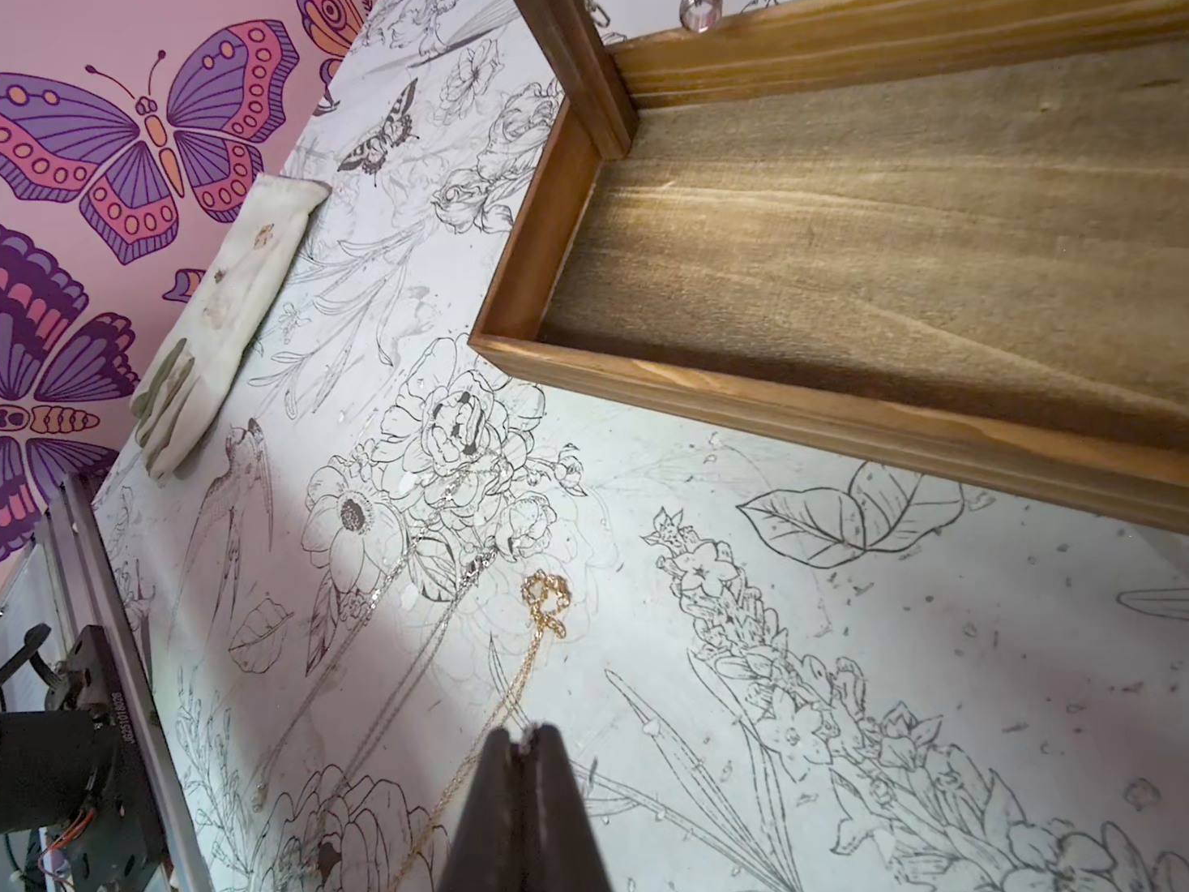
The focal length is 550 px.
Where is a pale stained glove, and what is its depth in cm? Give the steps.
Location: (186, 385)
Edges: (145, 462), (293, 179)
Size in pixels = √((293 − 145)² + (462 − 179)²) = 319 px
Physical size ≈ 25.1 cm
Distance = focal length × physical size / size in pixels = 550 × 25.1 / 319 = 43.3 cm
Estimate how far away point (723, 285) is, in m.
0.227
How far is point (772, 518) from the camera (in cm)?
19.4
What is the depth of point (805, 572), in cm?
18.3
